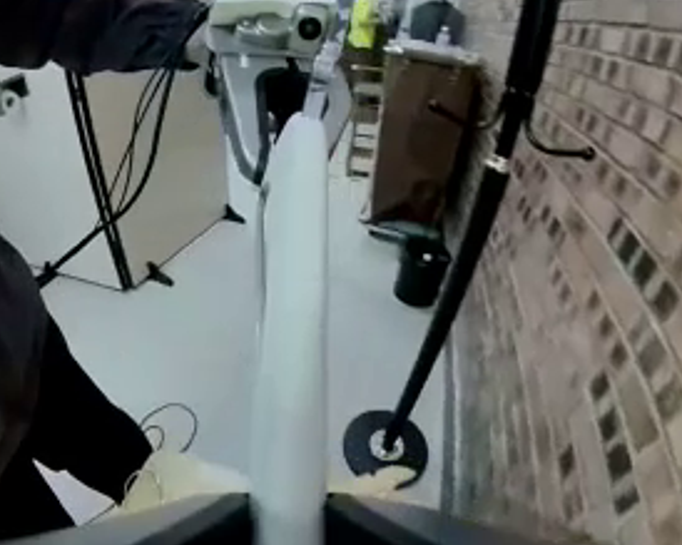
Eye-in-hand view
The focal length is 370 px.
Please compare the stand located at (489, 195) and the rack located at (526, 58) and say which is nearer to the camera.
the rack
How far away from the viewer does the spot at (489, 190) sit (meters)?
0.653 meters
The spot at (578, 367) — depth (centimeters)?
61.7 centimeters
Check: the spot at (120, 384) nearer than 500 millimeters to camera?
no
